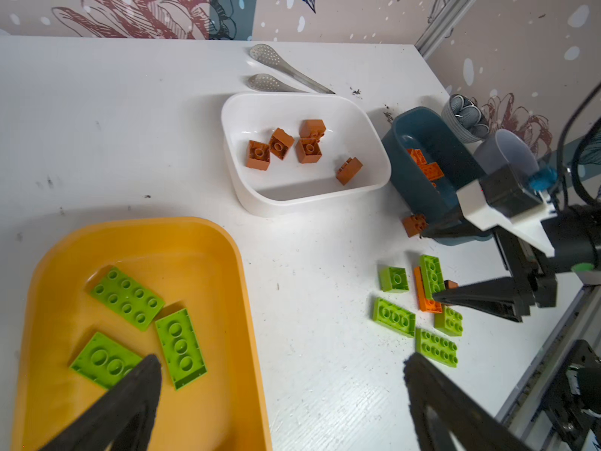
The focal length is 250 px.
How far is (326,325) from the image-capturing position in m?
0.34

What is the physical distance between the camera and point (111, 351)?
0.23 meters

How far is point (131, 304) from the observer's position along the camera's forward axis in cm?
23.8

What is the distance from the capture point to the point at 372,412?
31.8cm

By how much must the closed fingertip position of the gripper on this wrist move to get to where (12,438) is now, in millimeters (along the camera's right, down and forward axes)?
(-175, 78, 56)

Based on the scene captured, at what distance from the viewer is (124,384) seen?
0.07 metres

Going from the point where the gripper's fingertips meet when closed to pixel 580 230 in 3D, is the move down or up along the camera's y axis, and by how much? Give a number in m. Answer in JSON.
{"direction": "up", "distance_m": 0.045}

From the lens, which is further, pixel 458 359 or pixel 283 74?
pixel 283 74

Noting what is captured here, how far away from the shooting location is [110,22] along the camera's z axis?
0.36 m

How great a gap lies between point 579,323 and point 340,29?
2.525ft

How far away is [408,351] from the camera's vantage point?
0.37 metres

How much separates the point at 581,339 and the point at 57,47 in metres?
0.99

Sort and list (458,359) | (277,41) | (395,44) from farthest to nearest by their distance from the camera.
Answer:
1. (395,44)
2. (277,41)
3. (458,359)

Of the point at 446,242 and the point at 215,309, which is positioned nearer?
the point at 215,309

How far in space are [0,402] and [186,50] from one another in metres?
0.47

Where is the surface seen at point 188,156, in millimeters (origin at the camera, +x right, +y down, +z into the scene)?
(-157, -89, 338)

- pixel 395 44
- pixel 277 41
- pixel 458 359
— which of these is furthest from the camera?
pixel 395 44

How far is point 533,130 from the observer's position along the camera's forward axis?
65.2cm

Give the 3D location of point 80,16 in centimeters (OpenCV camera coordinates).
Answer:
(-31.3, -27.8, 33.2)

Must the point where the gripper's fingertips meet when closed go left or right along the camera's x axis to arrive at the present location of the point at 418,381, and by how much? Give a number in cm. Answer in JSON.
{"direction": "right", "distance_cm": 4.7}

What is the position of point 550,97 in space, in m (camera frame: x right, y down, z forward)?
(0.564, -0.272, 0.614)

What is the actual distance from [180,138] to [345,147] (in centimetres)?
27.4

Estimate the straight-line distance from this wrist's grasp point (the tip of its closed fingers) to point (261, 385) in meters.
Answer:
0.15

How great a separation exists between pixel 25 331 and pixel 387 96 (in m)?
0.68

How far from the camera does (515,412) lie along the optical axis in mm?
411

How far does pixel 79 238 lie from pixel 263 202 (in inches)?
6.79

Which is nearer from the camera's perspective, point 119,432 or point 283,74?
point 119,432
